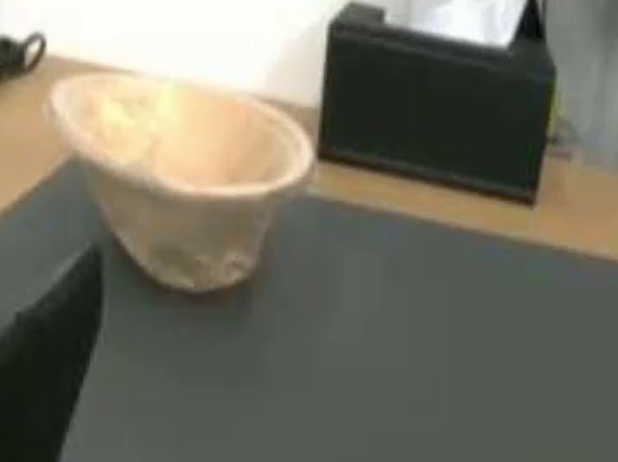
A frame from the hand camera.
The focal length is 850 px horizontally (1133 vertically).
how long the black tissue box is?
19.8 cm
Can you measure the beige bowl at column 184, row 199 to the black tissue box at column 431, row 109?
34.2 cm
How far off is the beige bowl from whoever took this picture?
44.5 cm
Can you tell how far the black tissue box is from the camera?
73.7 cm
